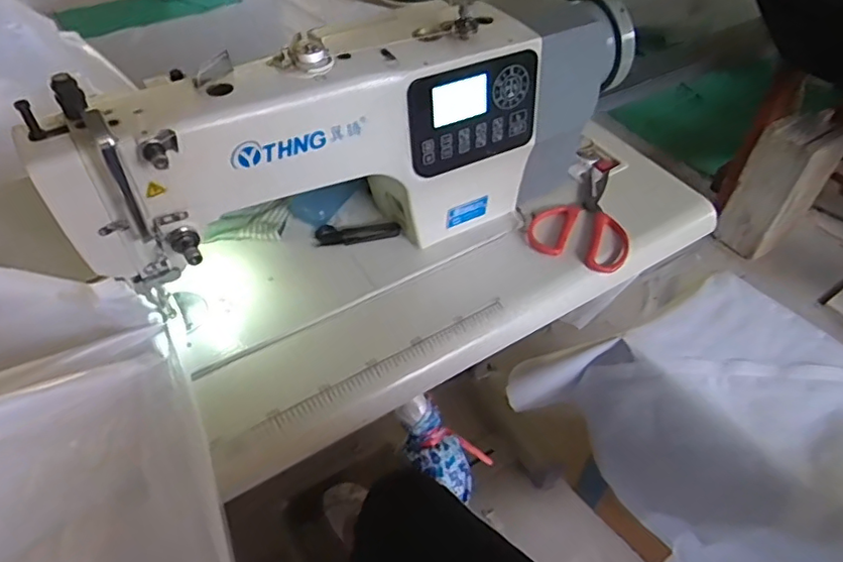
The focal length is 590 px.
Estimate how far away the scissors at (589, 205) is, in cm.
74.5
